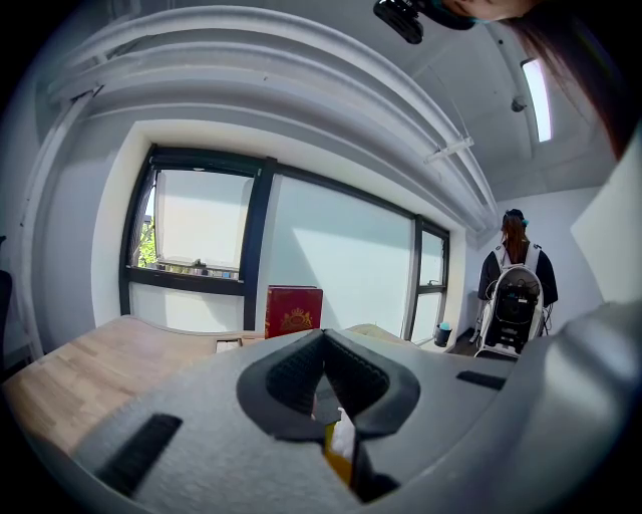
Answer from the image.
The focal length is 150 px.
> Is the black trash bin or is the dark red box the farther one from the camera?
the black trash bin
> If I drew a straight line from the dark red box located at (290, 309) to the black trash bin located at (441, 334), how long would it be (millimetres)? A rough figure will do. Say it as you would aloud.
two thousand two hundred sixty-nine millimetres
